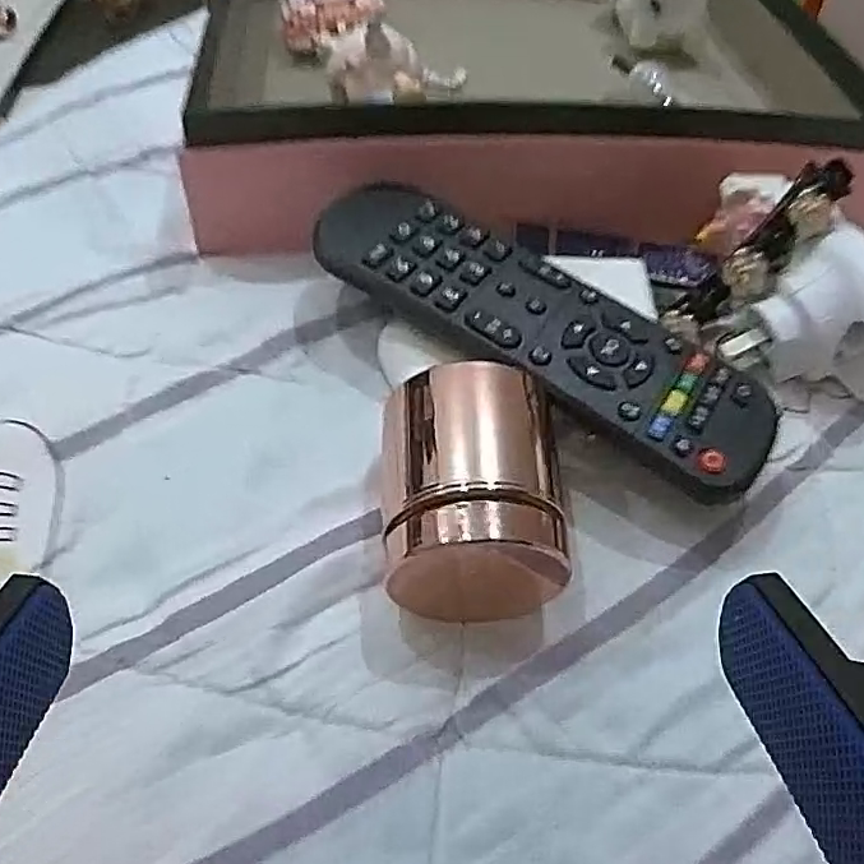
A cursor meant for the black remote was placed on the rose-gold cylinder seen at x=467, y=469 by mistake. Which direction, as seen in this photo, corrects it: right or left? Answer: right
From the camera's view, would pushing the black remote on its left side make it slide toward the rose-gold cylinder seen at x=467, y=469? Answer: no
